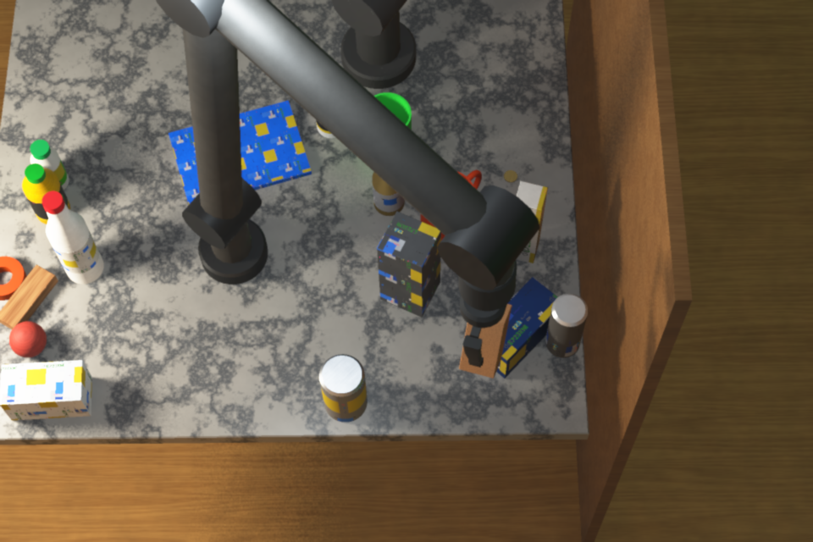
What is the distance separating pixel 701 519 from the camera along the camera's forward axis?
2.861 m

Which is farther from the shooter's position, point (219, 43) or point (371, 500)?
point (371, 500)

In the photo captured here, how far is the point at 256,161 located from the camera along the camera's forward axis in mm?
2448

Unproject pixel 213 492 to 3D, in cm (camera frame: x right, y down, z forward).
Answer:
(-37.2, 42.8, 289.5)

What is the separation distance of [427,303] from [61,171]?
62.7 centimetres

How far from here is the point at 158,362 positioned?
2.314 metres

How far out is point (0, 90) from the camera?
10.759ft

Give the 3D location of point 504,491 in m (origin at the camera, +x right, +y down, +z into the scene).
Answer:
(0.189, 0.426, 2.889)

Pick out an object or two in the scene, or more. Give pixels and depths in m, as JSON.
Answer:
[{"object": "bottle", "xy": [40, 185], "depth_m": 2.322}, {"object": "can", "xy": [343, 388], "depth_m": 2.164}]

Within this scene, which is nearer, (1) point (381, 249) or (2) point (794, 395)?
(1) point (381, 249)

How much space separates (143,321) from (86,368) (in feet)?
0.413

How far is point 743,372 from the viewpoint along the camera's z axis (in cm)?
298.5

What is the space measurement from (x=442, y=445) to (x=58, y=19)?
3.551 ft

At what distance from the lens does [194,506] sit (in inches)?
113.54

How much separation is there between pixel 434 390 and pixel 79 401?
533mm

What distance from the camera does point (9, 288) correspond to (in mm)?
2349

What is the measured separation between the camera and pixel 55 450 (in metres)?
2.933

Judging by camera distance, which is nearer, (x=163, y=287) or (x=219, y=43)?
(x=219, y=43)
